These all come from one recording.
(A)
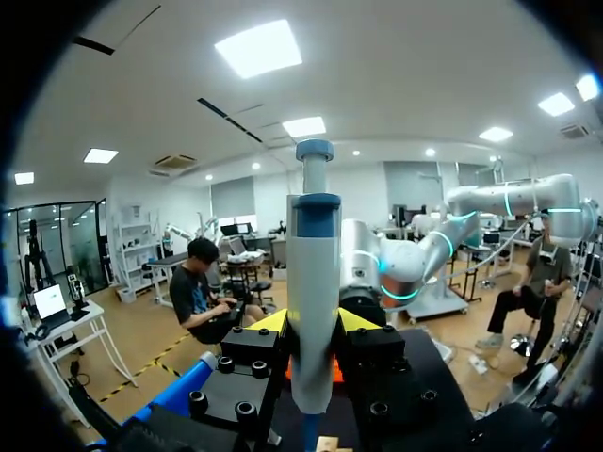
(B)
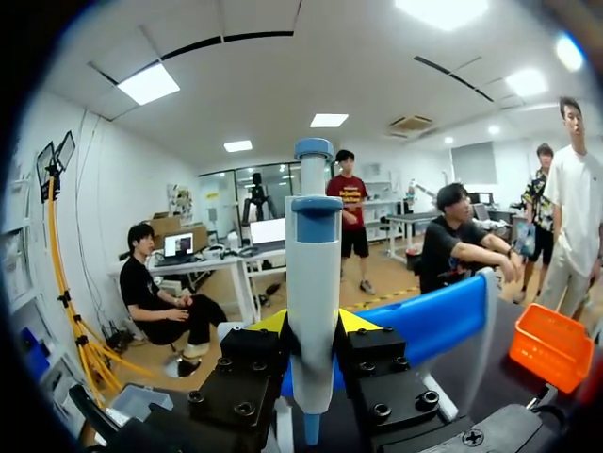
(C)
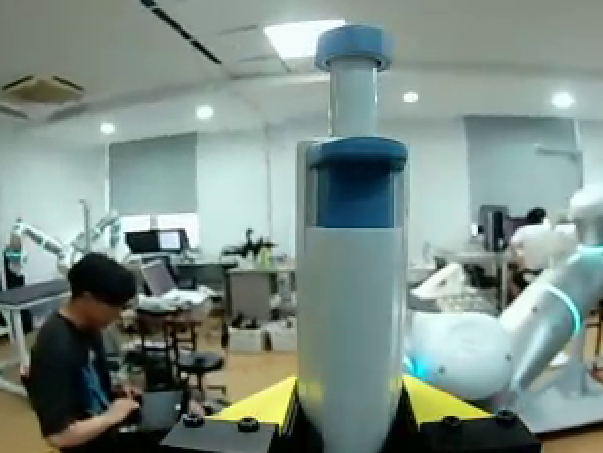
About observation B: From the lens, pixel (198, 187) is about 5.0 meters away.
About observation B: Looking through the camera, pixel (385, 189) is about 4.6 meters away.
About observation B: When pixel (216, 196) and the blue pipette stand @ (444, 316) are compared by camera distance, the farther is pixel (216, 196).
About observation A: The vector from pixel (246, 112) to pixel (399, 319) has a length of 3.1 meters.
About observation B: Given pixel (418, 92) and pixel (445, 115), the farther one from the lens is pixel (445, 115).
